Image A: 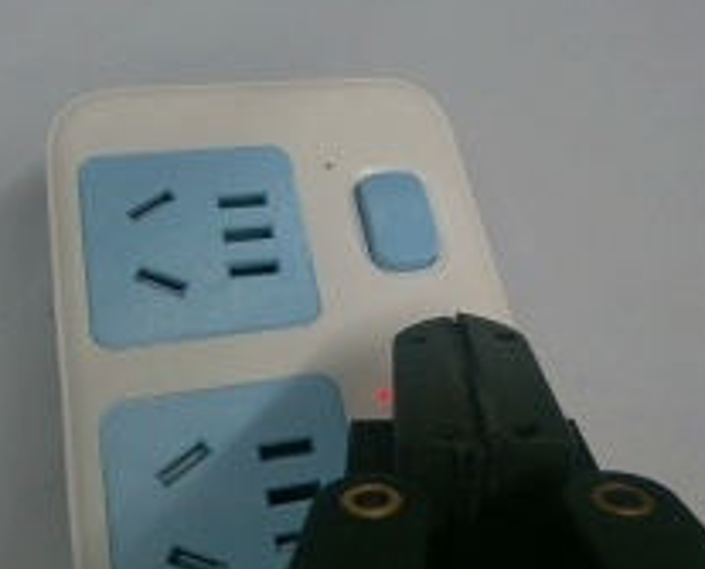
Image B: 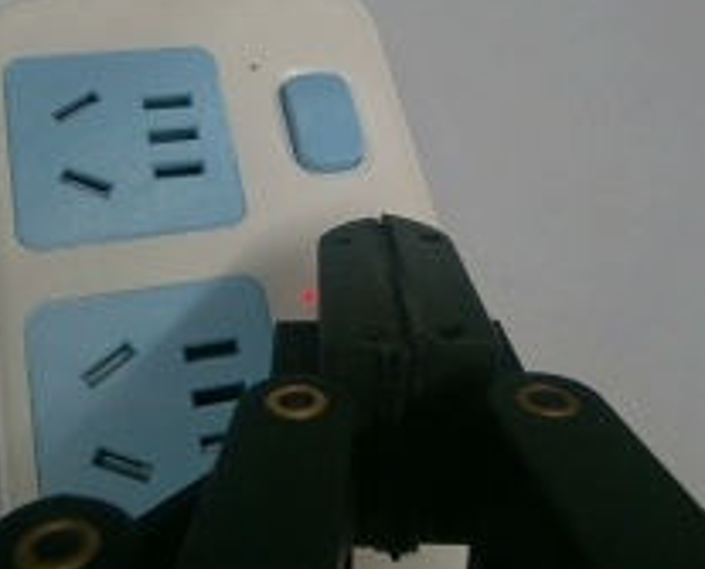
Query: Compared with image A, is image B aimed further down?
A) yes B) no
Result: A
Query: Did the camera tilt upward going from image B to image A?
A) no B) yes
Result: B
